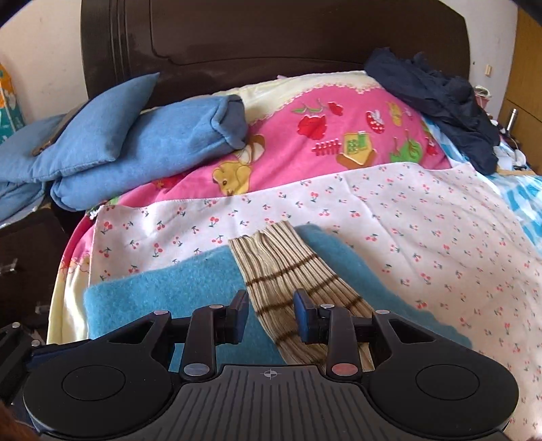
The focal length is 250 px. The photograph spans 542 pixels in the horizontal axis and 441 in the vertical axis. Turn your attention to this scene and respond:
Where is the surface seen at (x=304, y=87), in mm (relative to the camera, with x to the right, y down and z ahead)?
(71, -315, 477)

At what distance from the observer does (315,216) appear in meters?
0.35

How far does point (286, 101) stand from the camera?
18.10 inches

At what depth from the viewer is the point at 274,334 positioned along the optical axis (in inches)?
6.60

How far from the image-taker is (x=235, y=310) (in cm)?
9.5

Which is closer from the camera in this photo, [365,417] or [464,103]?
[365,417]

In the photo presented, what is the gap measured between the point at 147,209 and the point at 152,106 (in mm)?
418

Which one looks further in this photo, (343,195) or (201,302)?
(343,195)

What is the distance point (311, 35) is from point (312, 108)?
1.232 ft

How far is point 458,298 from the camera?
0.25m

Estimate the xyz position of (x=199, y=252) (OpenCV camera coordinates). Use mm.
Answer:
(-90, 23, 307)

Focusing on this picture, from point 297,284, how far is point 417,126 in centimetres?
52.2

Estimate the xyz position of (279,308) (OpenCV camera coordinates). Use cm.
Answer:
(0.7, 5.6, 18.3)

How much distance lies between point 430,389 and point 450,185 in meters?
0.49

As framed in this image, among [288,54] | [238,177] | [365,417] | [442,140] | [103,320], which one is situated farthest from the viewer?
[288,54]

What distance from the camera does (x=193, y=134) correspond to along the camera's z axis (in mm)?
301

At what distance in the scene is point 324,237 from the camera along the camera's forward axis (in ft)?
0.84

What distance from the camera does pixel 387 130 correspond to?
1.414ft

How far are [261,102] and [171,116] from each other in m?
0.24

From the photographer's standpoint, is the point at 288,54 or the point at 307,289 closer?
the point at 307,289

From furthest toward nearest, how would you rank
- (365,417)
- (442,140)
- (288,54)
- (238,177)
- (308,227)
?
(288,54) > (442,140) > (238,177) > (308,227) > (365,417)

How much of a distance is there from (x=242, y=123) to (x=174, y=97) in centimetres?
33.4

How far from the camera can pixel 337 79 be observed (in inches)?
18.70
